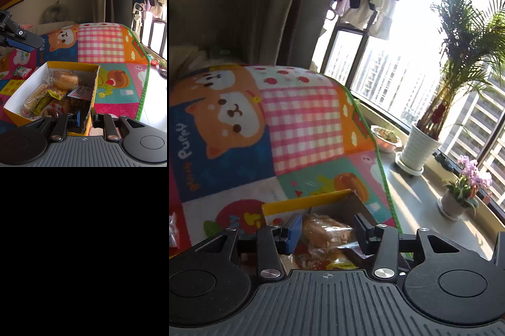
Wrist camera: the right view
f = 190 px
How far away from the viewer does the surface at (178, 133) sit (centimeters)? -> It's roughly 24.3 cm from the lens.
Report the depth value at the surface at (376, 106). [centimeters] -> The depth is 238.4 cm.
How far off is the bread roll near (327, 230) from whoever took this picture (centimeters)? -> 24.5 cm, roughly.
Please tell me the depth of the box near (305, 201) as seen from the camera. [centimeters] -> 28.1 cm.
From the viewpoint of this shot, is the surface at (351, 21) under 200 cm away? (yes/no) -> yes
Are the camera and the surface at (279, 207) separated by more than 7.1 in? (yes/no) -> yes
